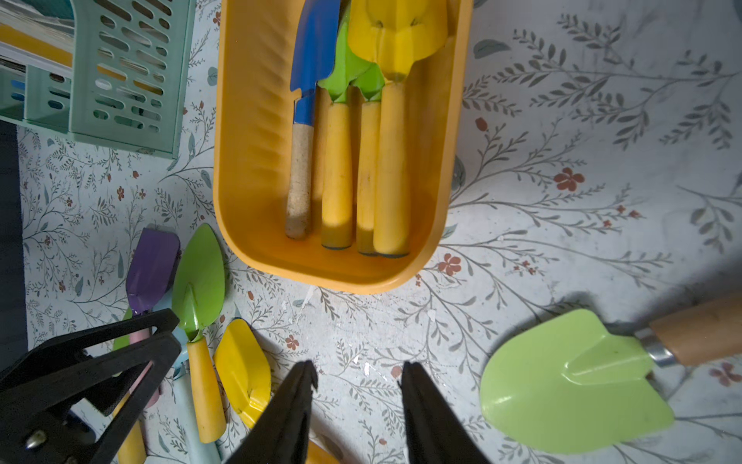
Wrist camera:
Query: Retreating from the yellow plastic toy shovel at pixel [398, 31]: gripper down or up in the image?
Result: down
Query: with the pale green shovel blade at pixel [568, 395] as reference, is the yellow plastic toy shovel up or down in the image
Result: up
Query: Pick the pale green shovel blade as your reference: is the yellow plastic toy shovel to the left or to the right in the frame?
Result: left
